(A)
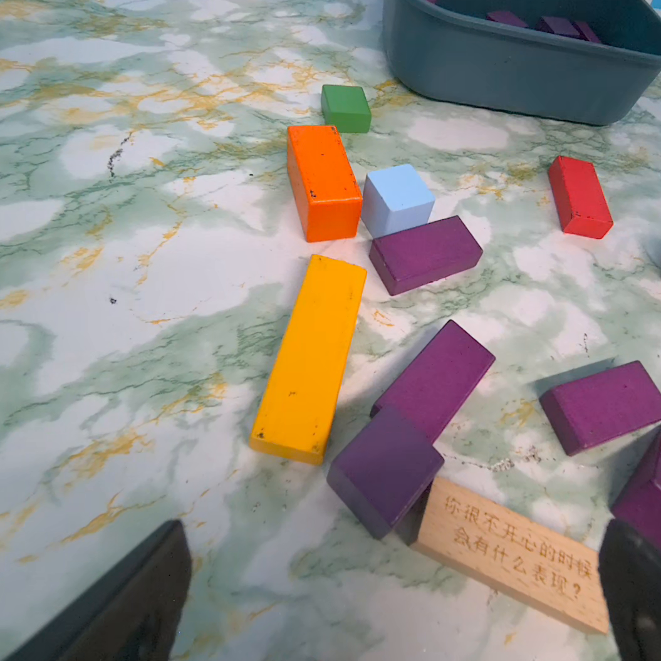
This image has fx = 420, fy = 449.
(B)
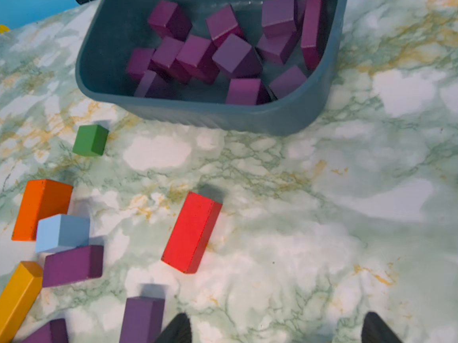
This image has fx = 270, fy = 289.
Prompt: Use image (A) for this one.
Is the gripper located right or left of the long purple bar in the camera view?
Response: left

